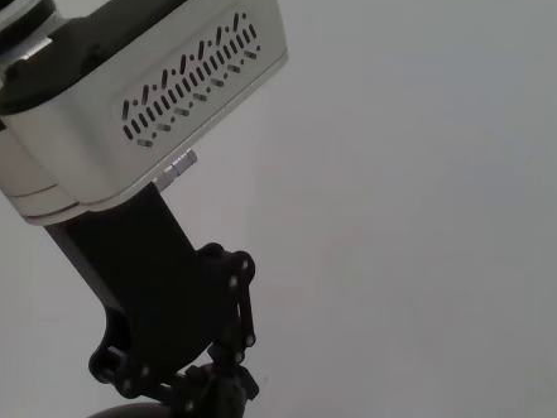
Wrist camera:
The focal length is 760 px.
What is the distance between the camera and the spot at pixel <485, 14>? 18.0 inches.
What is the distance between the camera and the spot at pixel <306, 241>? 21.1 inches.
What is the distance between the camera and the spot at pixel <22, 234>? 30.5 inches.
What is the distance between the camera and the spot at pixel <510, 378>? 17.1 inches.
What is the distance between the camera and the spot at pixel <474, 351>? 17.7 inches.
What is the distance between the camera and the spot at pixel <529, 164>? 17.0 inches.
